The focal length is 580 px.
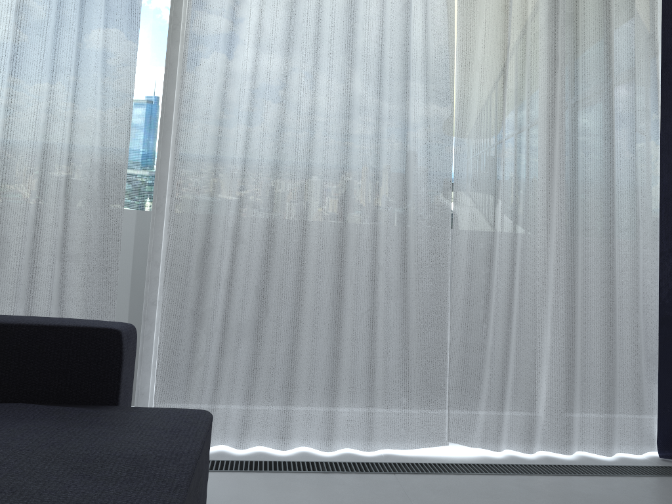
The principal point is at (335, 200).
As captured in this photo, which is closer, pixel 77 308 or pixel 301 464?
pixel 301 464

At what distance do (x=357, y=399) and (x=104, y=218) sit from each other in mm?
1201

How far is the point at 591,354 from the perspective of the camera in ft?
7.79

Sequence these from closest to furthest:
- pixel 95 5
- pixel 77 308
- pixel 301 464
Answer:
pixel 301 464 → pixel 77 308 → pixel 95 5

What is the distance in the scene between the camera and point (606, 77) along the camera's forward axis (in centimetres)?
246

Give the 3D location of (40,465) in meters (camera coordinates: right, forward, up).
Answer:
(-0.53, 1.04, -0.48)

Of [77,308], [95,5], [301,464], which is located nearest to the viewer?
[301,464]

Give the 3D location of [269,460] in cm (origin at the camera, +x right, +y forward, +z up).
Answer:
(-24, 207, -93)

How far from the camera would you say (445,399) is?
226 cm

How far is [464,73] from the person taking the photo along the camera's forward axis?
2419mm

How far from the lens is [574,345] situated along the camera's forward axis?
2330 millimetres

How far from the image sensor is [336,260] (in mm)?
2246

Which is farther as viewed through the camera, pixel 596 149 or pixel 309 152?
pixel 596 149

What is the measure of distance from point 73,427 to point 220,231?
1.06 meters

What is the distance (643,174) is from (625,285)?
1.61 feet

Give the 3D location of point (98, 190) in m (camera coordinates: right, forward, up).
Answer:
(-0.92, 2.25, 0.04)

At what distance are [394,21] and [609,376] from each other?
169cm

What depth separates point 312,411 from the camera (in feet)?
7.30

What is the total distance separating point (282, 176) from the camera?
2.26 metres

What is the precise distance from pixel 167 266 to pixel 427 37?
1393 mm

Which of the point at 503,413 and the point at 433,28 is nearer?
the point at 503,413

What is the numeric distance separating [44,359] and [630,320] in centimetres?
218

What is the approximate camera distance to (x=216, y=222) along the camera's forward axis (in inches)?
87.1
